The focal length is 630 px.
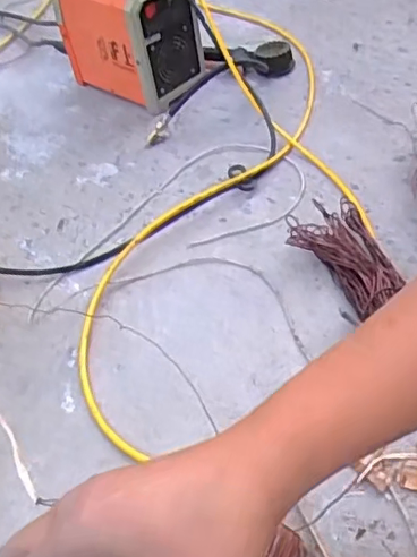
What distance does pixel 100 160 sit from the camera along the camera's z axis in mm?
1087

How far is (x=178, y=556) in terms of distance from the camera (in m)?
0.24

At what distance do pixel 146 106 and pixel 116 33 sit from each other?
0.439 feet

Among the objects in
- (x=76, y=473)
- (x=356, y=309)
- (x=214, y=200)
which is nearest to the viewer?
(x=76, y=473)

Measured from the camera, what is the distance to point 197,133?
1116 millimetres

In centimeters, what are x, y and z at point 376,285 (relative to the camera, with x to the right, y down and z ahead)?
(20.7, 0.9, 75.7)

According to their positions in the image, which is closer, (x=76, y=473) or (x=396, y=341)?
(x=396, y=341)

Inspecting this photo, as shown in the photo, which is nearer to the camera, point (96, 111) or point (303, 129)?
point (303, 129)

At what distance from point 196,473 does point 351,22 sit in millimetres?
1258

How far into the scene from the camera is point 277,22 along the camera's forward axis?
1381 millimetres

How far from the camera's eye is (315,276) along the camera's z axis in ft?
2.74

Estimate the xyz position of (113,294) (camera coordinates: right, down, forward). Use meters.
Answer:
(-0.126, 0.023, 0.862)

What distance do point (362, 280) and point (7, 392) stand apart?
0.45 m

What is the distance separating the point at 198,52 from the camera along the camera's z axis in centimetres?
117.3

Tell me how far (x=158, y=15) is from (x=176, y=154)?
8.89 inches

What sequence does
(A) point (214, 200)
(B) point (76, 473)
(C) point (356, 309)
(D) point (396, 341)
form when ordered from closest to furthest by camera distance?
(D) point (396, 341) → (B) point (76, 473) → (C) point (356, 309) → (A) point (214, 200)

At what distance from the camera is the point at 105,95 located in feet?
3.99

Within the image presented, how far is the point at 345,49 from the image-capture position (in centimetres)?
122.9

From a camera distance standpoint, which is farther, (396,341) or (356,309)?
(356,309)

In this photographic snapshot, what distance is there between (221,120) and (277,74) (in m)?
0.15

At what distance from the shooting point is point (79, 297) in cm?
83.7

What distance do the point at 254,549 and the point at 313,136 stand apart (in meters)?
0.89

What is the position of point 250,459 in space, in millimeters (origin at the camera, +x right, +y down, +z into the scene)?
(18, 75, 259)
